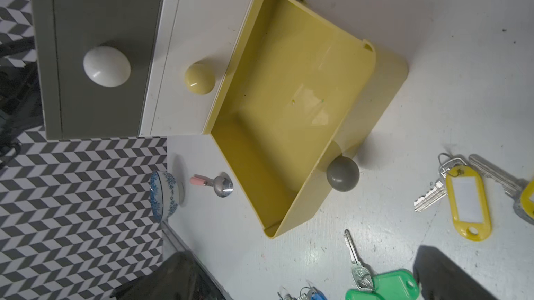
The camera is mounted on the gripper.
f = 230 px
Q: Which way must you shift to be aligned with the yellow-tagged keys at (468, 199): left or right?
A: Going by the photo, right.
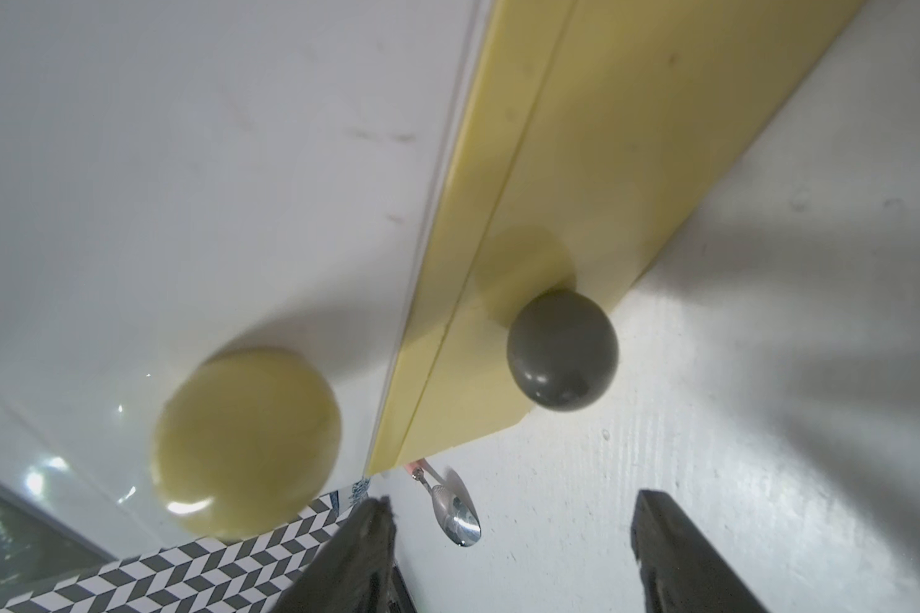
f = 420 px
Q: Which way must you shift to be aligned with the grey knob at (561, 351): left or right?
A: Going by the photo, right.
